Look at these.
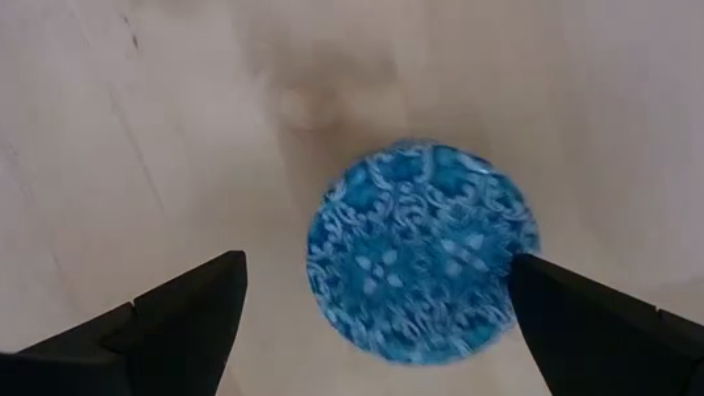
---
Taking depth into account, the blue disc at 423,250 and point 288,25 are 9 centimetres apart.
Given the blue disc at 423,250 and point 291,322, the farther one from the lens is point 291,322.
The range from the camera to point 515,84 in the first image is 15 centimetres.
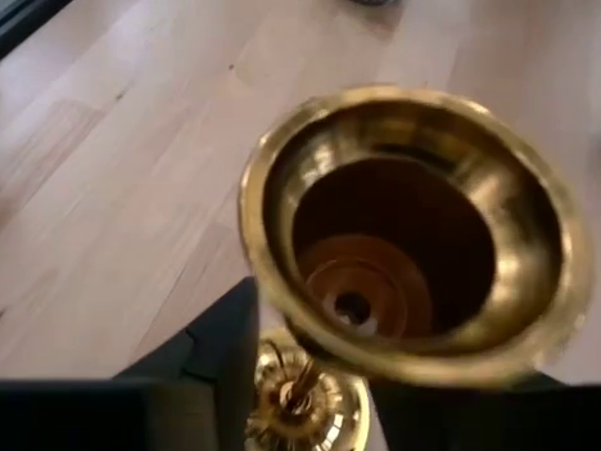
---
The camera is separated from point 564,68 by 31 centimetres.
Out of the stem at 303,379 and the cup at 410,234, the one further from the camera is the stem.
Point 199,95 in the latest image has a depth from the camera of 26 centimetres.
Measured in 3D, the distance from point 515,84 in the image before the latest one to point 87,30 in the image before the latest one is 15 centimetres.
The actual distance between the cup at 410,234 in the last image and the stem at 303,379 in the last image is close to 10 centimetres.
